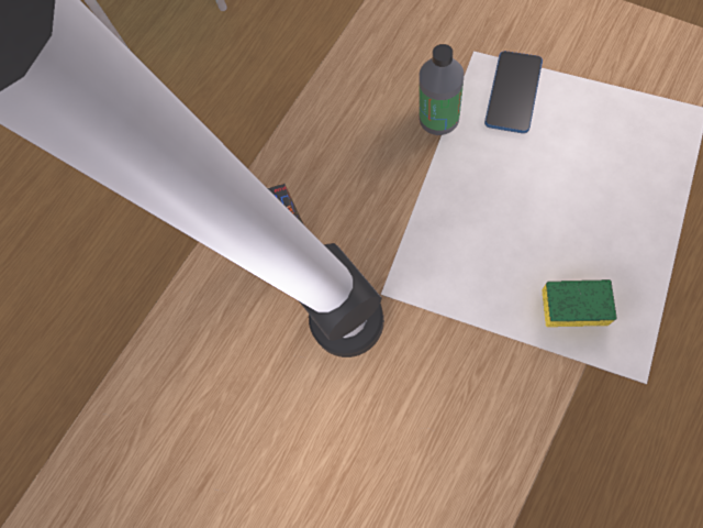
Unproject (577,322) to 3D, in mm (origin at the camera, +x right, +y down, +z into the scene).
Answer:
(317, 82, 809)

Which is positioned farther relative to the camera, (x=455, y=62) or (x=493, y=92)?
(x=493, y=92)

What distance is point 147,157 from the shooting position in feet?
0.989

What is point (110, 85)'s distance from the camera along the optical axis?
10.26 inches

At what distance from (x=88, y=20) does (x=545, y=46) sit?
918mm

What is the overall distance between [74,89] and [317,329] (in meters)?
0.620

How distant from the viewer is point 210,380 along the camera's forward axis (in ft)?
2.847

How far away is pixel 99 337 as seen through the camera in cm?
175.1

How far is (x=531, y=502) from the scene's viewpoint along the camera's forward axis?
1.466 m

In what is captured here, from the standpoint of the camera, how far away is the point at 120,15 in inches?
85.56

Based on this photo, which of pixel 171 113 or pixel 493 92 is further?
pixel 493 92

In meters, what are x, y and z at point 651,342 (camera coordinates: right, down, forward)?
(0.424, 0.111, 0.812)

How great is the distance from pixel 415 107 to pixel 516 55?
0.195 metres

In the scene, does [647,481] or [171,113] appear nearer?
[171,113]

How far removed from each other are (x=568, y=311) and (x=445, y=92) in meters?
0.361

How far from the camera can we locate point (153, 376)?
0.879 metres

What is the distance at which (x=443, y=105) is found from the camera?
2.902 ft
